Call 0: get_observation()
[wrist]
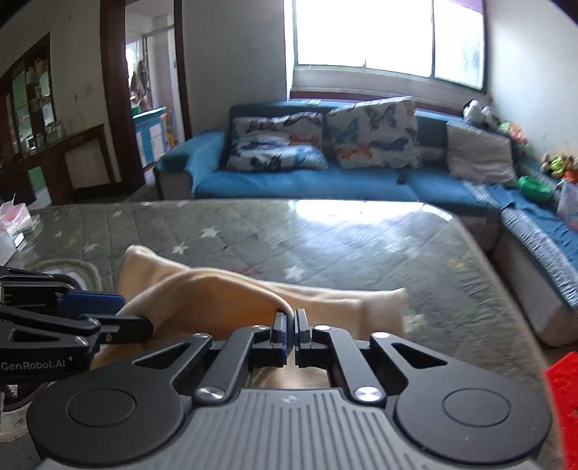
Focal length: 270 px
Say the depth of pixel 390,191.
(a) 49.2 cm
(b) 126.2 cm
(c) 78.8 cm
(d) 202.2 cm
b
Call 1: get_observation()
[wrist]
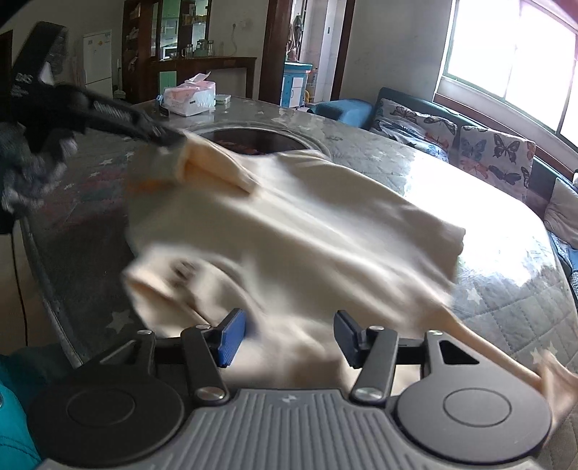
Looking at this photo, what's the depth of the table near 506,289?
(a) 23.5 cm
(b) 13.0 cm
a
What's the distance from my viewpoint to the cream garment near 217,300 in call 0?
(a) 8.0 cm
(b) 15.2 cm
b
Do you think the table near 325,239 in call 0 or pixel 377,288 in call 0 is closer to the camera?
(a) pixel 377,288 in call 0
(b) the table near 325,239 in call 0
a
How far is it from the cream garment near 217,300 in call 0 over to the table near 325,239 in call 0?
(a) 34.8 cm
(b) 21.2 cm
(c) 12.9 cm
b
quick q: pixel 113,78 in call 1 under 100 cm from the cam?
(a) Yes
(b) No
b
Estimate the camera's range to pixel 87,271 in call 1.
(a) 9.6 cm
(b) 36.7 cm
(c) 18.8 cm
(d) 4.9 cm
c
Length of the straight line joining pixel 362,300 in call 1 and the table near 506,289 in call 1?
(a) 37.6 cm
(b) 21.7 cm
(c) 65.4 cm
b
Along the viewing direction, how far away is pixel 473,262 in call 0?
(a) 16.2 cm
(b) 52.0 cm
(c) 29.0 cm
c
